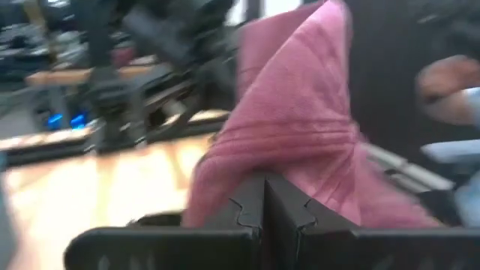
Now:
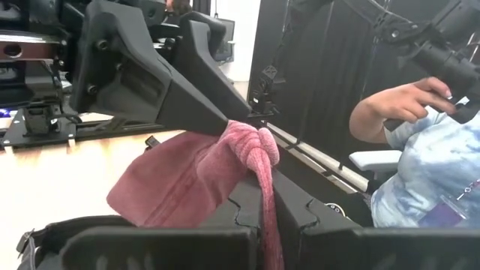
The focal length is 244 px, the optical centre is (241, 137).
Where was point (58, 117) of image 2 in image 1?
[128, 122]
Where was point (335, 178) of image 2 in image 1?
[400, 177]
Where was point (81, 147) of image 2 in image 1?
[150, 149]
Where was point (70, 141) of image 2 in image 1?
[139, 145]
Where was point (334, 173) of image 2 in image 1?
[397, 171]
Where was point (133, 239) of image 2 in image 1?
on the gripper
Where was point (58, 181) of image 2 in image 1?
[135, 180]
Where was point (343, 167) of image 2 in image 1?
[409, 164]
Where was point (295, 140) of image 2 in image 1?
hidden
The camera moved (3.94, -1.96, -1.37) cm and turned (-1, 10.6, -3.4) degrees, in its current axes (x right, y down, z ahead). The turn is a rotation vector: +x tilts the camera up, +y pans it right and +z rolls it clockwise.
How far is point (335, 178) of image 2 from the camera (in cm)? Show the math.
Same point in image 1: (400, 177)
Lens distortion: small
Corrected for the turn = (400, 177) rotated by (1, -10.6, 3.4) degrees = (340, 176)
Shift in x = 340 - 335 = 5 px, too small to triangulate
Depth ~ 215.2 cm
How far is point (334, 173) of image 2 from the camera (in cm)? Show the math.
Same point in image 1: (397, 171)
Lens distortion: small
Corrected for the turn = (397, 171) rotated by (1, -10.6, 3.4) degrees = (337, 171)
Shift in x = 337 - 334 = 3 px, too small to triangulate
Depth ~ 222.5 cm
